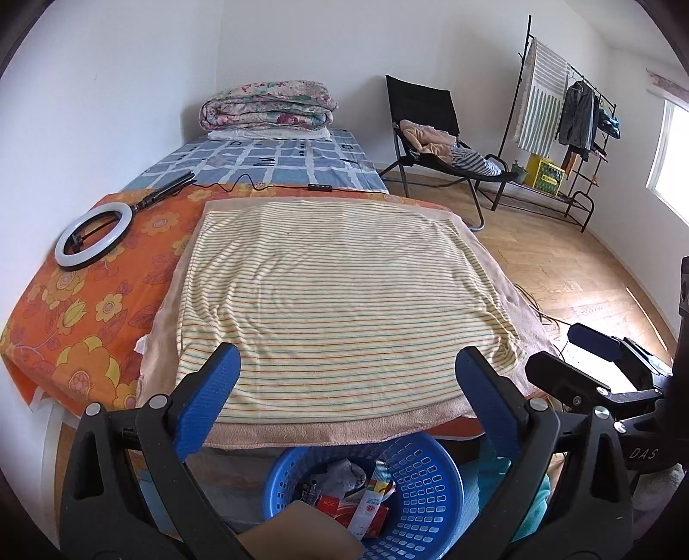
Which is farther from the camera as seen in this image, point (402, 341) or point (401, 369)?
point (402, 341)

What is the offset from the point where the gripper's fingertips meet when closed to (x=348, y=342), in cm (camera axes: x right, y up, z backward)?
(0.5, -5.8, -21.0)

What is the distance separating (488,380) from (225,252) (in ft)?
1.470

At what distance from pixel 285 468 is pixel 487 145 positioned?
241.4 centimetres

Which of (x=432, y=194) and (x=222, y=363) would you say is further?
(x=432, y=194)

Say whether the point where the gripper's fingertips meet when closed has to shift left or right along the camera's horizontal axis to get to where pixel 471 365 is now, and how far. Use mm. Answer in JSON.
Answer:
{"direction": "right", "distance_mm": 51}

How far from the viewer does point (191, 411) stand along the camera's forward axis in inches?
2.67

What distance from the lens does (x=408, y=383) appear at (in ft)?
1.009

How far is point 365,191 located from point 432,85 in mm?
1519

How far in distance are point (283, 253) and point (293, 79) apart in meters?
1.686

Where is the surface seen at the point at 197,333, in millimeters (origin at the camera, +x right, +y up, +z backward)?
(-192, -80, -299)

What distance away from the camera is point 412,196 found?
5.451 ft

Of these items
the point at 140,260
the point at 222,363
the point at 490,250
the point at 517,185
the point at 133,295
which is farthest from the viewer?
the point at 517,185

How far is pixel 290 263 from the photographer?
43.9 cm

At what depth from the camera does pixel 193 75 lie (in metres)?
1.024

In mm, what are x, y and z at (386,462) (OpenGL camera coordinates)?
(75, -350, -392)

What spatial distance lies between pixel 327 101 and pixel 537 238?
165.3 centimetres

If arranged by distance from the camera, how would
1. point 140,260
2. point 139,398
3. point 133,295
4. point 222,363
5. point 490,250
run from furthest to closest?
point 490,250
point 140,260
point 133,295
point 139,398
point 222,363

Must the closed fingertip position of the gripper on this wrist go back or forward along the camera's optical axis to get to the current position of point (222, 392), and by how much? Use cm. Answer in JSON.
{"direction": "back", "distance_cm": 3.8}

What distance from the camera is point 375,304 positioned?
401 millimetres

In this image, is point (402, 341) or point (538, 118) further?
point (538, 118)

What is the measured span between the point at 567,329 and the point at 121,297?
1.504m

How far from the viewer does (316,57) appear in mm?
1394

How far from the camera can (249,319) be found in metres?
0.343

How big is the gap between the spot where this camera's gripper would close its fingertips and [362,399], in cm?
19.3

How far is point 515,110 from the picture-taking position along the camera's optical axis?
144.3cm

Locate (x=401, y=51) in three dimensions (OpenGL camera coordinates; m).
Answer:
(0.408, 1.583, -1.390)
